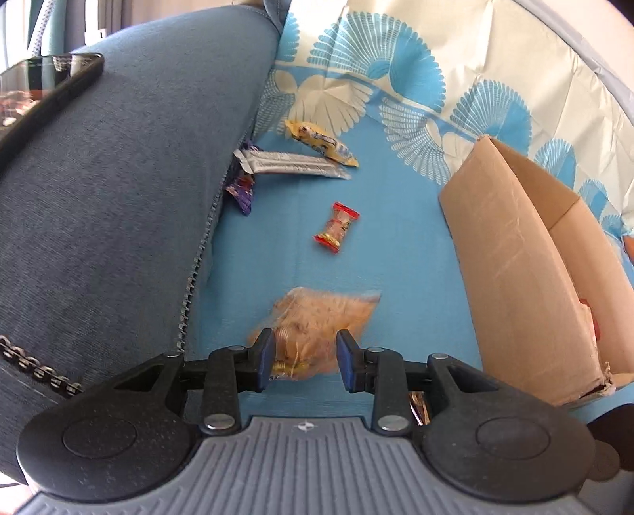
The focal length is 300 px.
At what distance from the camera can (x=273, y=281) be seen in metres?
0.257

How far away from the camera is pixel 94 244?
87 millimetres

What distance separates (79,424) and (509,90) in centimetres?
76.3

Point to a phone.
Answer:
(44, 91)

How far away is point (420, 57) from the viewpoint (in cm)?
41.8

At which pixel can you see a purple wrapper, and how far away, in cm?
(242, 190), 29.3 cm

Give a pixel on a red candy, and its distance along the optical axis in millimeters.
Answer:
(337, 227), 295 millimeters

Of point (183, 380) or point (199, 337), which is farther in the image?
point (199, 337)

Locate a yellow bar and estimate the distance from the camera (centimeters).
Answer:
[323, 141], 35.6 centimeters

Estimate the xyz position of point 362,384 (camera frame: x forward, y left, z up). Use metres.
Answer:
(0.097, -0.019, -0.042)

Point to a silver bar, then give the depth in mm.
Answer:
(293, 163), 323 mm

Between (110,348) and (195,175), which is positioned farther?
(195,175)

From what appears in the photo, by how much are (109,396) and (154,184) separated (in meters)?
0.097

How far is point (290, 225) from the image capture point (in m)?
0.301

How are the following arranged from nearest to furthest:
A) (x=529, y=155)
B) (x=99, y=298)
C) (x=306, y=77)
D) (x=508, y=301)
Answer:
(x=99, y=298) < (x=508, y=301) < (x=306, y=77) < (x=529, y=155)

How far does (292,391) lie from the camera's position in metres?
0.202

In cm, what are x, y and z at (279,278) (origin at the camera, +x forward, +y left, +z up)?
(26.1, 2.5, -1.2)

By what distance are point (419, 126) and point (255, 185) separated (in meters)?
0.337

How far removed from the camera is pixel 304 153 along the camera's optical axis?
1.248 ft

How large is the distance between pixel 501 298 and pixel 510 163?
226 millimetres

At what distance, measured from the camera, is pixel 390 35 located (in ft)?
1.262

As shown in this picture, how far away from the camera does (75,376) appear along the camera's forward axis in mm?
69
